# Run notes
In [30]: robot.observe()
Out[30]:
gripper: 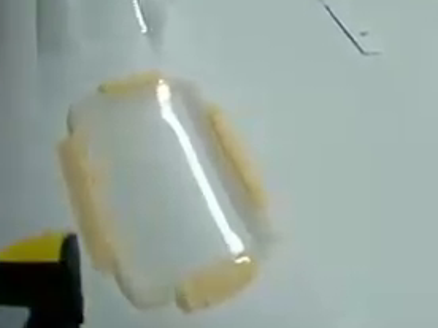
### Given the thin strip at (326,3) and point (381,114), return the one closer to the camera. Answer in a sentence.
It's point (381,114).

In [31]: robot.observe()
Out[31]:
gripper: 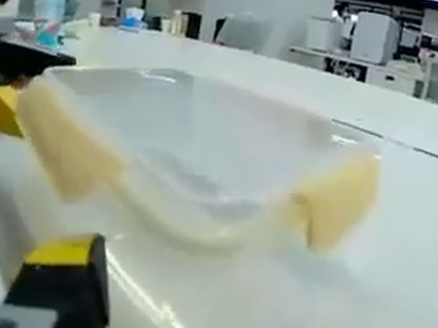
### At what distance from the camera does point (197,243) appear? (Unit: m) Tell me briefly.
Roughly 0.092 m.

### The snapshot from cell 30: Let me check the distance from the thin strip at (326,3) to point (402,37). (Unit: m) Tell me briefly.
About 0.181 m, straight-line.

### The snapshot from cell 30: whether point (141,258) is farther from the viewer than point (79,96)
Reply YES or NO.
NO

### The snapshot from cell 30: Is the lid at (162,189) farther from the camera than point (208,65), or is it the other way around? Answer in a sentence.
Point (208,65) is deeper.

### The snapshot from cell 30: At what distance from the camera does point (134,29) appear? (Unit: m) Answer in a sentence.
The depth is 0.377 m.

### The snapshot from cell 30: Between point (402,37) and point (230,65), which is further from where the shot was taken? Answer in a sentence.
Point (402,37) is the more distant one.

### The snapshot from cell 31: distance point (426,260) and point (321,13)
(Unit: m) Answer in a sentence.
The distance is about 3.664 m.

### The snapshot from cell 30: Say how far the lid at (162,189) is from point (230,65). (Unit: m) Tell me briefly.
0.181 m or so.

